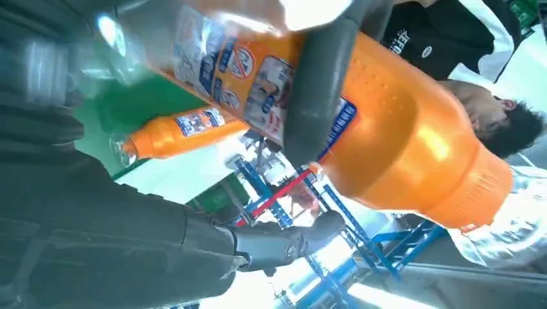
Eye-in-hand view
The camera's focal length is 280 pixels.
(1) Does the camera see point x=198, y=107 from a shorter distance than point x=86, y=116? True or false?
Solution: False.
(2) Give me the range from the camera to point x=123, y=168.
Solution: About 619 mm.
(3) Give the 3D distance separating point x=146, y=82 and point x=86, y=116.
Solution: It's about 104 mm.
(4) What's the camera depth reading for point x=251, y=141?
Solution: Close to 1068 mm.
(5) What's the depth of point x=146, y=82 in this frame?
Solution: Estimated at 453 mm.
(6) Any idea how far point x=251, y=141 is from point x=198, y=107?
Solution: Roughly 469 mm.
